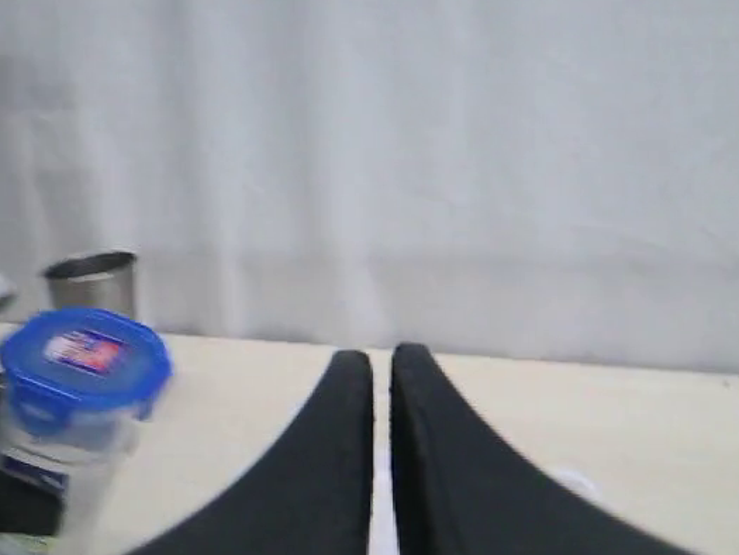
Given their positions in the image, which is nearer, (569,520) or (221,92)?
(569,520)

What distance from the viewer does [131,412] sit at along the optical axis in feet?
1.226

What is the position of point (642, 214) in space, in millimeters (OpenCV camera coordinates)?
(269, -62, 693)

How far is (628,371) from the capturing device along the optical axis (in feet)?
2.407

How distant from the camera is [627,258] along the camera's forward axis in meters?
0.710

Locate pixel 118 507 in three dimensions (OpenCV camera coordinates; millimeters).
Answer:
(-196, 179, 555)

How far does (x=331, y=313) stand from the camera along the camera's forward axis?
819mm

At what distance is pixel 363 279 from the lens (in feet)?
2.598

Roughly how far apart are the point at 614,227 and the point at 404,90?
25.2 centimetres

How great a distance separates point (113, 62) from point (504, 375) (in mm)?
556

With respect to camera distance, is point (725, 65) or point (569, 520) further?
point (725, 65)

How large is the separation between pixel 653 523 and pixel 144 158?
633 millimetres

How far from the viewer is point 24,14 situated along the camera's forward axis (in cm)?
78.9

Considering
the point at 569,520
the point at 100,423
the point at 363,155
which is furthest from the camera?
the point at 363,155

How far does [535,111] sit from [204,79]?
0.358 metres

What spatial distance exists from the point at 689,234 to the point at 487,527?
696 mm

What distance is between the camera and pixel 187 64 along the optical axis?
0.753 meters

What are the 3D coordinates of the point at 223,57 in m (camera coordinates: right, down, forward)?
(-0.159, -0.240, 0.740)

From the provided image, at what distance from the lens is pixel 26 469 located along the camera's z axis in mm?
367

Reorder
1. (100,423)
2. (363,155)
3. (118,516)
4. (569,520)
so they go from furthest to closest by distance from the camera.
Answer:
(363,155) > (118,516) > (100,423) > (569,520)

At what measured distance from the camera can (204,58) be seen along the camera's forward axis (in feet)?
2.447

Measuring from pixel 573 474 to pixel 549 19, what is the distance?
1.338 feet

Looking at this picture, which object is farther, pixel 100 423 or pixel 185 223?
pixel 185 223
